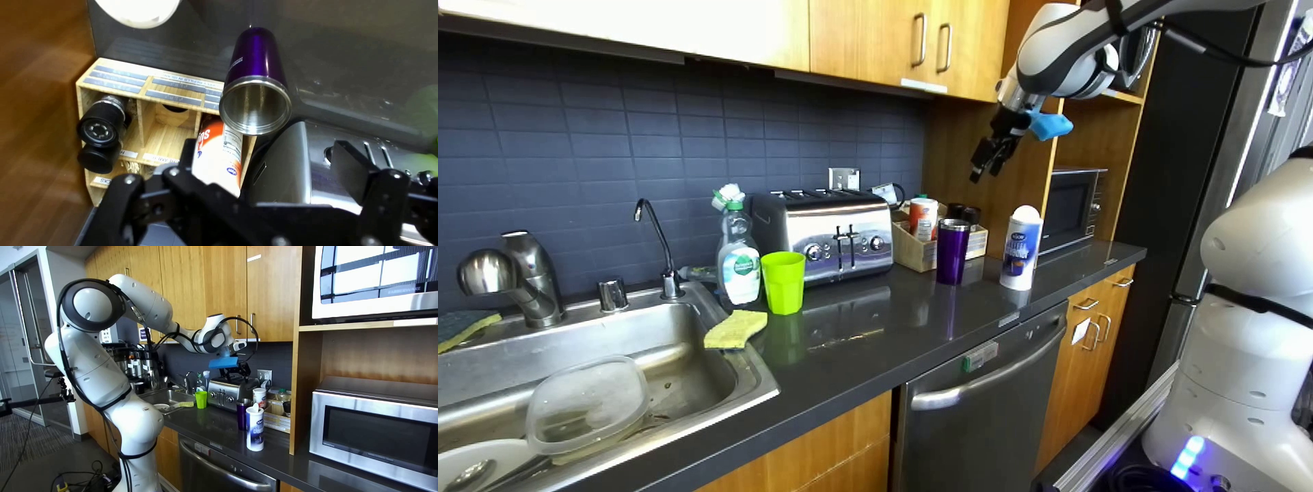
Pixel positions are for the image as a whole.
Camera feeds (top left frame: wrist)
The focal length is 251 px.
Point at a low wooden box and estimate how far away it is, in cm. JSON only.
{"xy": [167, 140], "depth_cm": 50.3}
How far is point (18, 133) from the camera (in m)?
0.31
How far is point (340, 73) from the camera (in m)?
0.42
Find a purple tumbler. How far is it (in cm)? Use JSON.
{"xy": [257, 54], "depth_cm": 32.0}
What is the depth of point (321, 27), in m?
0.37
